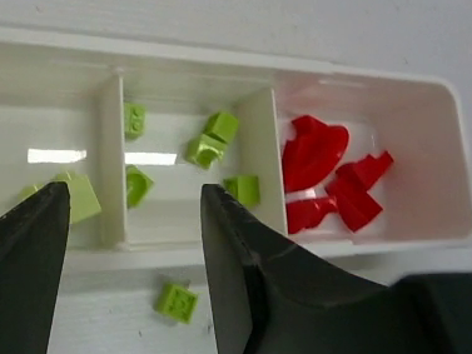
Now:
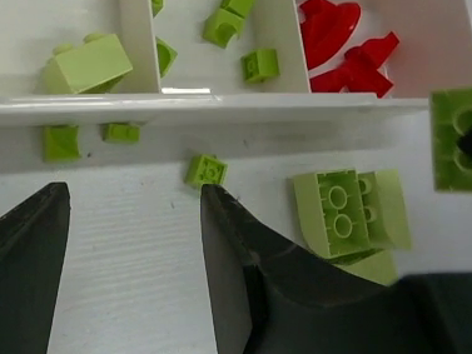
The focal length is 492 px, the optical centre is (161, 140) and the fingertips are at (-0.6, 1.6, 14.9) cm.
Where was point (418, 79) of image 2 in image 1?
[411, 203]
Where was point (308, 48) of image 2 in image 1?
[292, 175]
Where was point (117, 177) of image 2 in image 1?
[83, 303]
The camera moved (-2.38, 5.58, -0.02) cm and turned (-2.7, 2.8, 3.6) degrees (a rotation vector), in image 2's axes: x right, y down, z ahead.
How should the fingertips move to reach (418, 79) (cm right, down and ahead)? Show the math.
In image 1: (411, 203)
Lens distortion: small
With the camera's turn undone = (411, 203) rotated by (2.7, -2.8, -3.6) degrees = (383, 164)
Parallax in y = 164 − 79 = 85 px
Pixels from centre = 164 − 140 = 24 px
Depth = (focal length × move down − pixels from centre × move ahead) / parallax = (492 × 5.58 − 24 × (-0.02)) / 85 = (2745.36 − (-0.48)) / 85 = 2745.84 / 85 = 32.3 cm
Right of the camera ≈ 17.1 cm
Down from the camera ≈ -4.1 cm
From the fingertips = (right, down, depth) − fingertips = (17.1, -4.1, 32.3) − (-0.6, 1.6, 14.9) = (17.7, -5.7, 17.4) cm
Would closing now pinch that exact spot? no
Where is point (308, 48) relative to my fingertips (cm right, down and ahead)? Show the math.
In image 1: (292, 175)
Lens distortion: small
With the camera's turn undone = (292, 175) rotated by (2.7, -2.8, -3.6) degrees = (268, 144)
Parallax in y = 144 − 48 = 96 px
Pixels from centre = 144 − 140 = 4 px
Depth = (focal length × move down − pixels from centre × move ahead) / parallax = (492 × 5.58 − 4 × (-0.02)) / 96 = (2745.36 − (-0.08)) / 96 = 2745.44 / 96 = 28.6 cm
Right of the camera = (x − centre x) × depth / focal length = (308 − 161) × 28.6 / 492 = 8.5 cm
Down from the camera = (y − centre y) × depth / focal length = (48 − 140) × 28.6 / 492 = -5.3 cm
From the fingertips = (right, down, depth) − fingertips = (8.5, -5.3, 28.6) − (-0.6, 1.6, 14.9) = (9.1, -6.9, 13.7) cm
Would closing now pinch that exact spot? no
